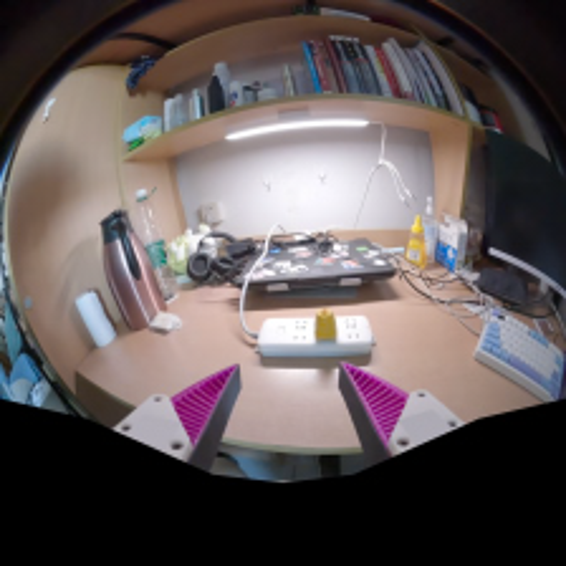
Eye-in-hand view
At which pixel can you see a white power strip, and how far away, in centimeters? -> (314, 337), 33.3 cm
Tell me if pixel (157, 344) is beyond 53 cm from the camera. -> no
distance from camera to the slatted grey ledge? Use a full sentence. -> I can't tell, because I don't see any slatted grey ledge.
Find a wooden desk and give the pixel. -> (178, 362)
